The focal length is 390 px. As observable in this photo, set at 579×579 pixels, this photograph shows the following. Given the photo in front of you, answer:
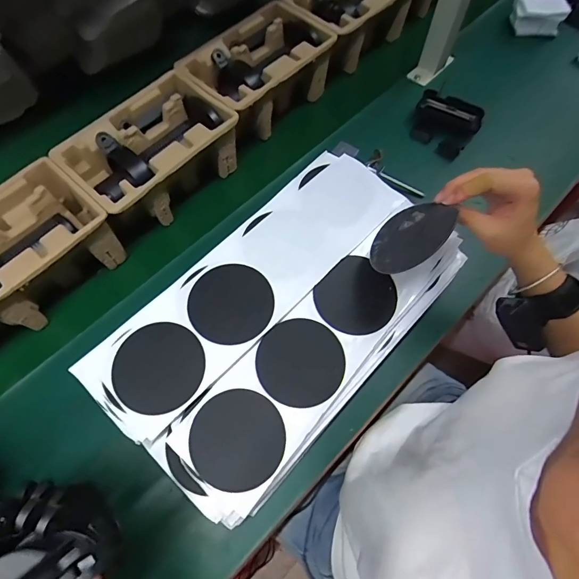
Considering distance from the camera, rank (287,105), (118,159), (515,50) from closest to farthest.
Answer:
(118,159) < (287,105) < (515,50)

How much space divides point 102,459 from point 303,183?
404 mm

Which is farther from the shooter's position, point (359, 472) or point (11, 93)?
point (11, 93)

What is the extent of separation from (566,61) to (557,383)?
2.609 ft

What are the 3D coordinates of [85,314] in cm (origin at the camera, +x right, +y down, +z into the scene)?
(-30.1, 3.7, 57.0)

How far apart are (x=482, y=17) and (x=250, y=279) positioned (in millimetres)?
820

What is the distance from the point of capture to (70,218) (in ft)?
1.764

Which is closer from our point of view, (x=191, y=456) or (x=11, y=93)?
(x=191, y=456)

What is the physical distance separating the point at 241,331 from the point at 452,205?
249 millimetres

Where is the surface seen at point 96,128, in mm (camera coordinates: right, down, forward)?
(-265, -221, 529)

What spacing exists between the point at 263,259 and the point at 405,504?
0.909 feet

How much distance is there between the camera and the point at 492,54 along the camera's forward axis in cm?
74.1

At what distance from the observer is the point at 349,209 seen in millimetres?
482

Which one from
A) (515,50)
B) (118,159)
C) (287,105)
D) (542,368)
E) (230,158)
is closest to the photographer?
(542,368)

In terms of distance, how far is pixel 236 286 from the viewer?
439mm

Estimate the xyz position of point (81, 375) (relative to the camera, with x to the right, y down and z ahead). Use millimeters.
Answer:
(-221, 91, 409)

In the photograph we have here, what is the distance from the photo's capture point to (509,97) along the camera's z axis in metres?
0.799

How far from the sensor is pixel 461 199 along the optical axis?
37.3cm

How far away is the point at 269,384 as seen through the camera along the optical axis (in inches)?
16.07

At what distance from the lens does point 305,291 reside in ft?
1.440

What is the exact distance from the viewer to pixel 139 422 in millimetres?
387

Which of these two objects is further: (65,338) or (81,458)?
(65,338)

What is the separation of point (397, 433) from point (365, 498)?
9.8 centimetres
